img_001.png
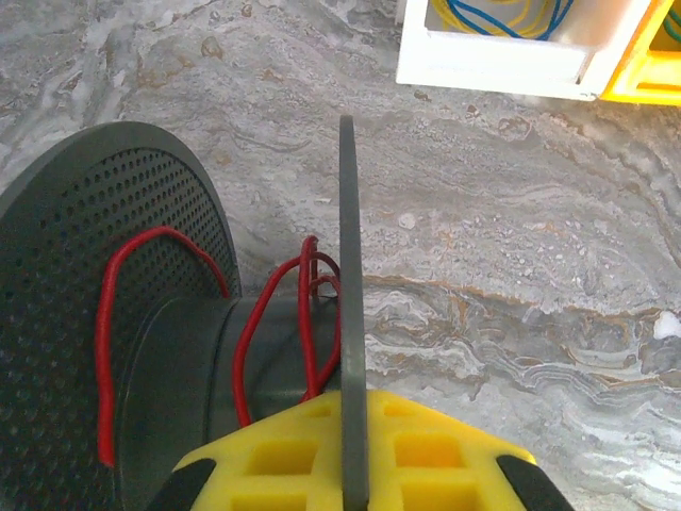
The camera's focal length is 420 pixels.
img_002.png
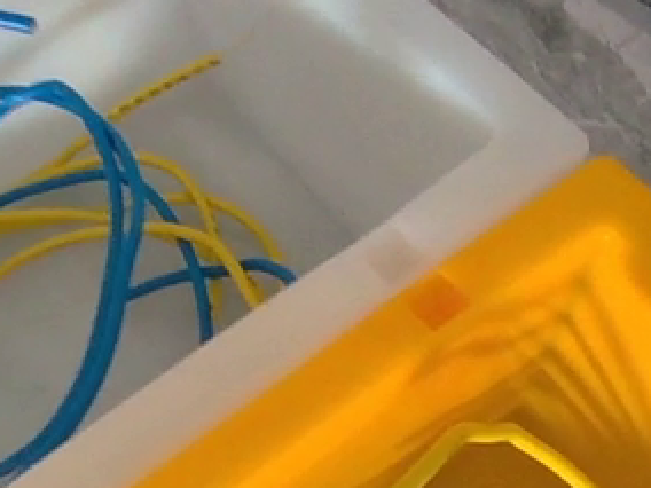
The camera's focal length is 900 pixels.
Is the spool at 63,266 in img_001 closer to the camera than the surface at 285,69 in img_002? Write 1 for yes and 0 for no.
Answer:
1
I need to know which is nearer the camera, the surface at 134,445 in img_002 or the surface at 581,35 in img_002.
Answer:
The surface at 134,445 in img_002
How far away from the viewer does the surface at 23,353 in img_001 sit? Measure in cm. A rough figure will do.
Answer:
~9 centimeters
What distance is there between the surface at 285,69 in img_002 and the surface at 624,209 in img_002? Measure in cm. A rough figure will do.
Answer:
~8 centimeters
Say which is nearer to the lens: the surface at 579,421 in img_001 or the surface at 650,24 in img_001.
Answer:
The surface at 650,24 in img_001
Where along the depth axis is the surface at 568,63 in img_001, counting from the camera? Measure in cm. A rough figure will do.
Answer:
~23 centimeters
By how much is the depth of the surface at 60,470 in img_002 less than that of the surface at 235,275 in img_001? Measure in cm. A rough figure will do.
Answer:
10 centimeters
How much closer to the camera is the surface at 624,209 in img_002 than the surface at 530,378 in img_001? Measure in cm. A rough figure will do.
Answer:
13 centimeters
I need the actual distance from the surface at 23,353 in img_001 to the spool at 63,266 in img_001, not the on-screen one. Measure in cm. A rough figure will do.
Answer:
~2 centimeters
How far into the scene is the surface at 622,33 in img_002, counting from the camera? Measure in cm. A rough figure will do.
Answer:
~25 centimeters
